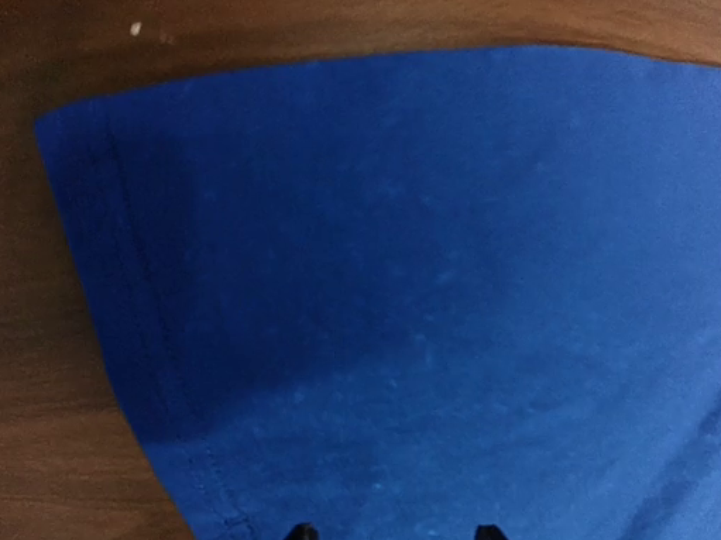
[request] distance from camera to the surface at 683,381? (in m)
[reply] 0.160 meters
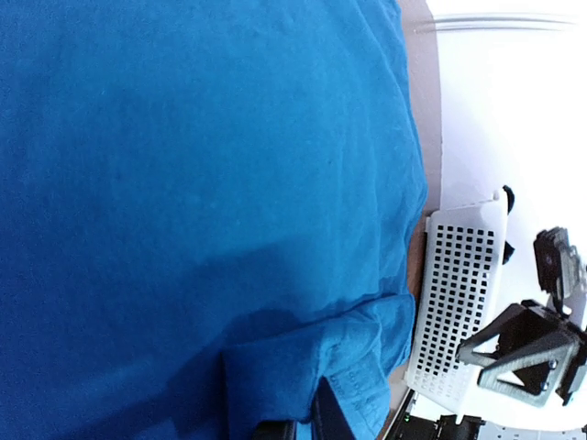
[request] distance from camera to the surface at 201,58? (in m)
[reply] 0.076 meters
